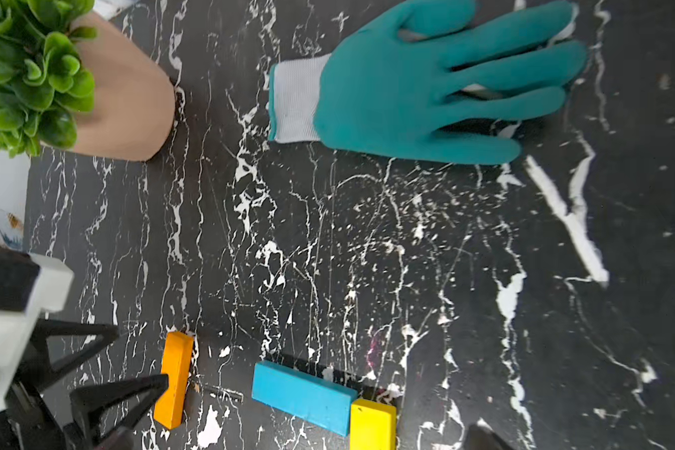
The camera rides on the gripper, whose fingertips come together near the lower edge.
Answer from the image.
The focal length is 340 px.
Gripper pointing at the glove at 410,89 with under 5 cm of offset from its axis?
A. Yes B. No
B

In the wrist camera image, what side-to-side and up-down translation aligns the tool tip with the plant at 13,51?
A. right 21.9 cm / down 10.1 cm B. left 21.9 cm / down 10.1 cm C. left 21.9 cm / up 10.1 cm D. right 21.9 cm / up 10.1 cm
C

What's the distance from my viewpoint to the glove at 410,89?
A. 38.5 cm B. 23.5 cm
B

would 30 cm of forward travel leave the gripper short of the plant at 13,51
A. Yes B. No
B

